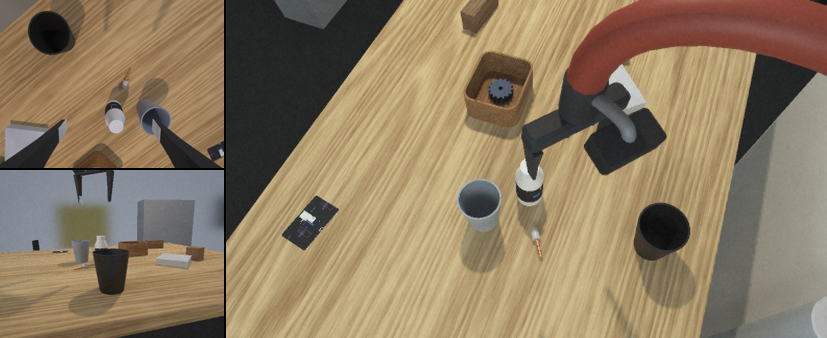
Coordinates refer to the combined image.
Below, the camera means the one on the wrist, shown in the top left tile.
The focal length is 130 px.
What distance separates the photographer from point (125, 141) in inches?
15.05

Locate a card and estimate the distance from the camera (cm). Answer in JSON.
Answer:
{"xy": [216, 151], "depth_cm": 40.5}

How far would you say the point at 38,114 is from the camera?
353 mm

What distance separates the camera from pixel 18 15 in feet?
1.836

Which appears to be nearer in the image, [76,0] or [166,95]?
[76,0]

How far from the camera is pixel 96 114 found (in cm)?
36.2

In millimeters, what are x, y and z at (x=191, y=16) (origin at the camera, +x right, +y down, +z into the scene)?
(205, -174, 325)

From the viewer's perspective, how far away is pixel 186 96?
365 millimetres

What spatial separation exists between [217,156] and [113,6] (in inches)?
21.76

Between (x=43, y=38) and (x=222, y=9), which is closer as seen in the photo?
(x=43, y=38)

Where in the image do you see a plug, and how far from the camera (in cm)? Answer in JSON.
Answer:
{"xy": [125, 81], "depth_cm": 33.4}

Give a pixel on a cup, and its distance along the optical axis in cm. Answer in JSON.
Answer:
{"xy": [151, 115], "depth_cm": 35.1}

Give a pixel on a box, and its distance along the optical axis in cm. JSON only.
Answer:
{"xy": [20, 138], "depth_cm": 33.9}

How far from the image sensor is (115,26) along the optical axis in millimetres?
320

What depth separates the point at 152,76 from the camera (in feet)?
1.145

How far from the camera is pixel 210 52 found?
0.345 metres

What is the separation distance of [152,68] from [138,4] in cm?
16.6

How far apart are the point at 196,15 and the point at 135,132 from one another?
0.359m

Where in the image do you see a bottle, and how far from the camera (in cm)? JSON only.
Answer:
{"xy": [114, 116], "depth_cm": 27.1}

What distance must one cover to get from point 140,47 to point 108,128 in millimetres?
247

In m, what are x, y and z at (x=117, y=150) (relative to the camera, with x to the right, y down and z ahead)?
(0.017, 0.204, 0.387)
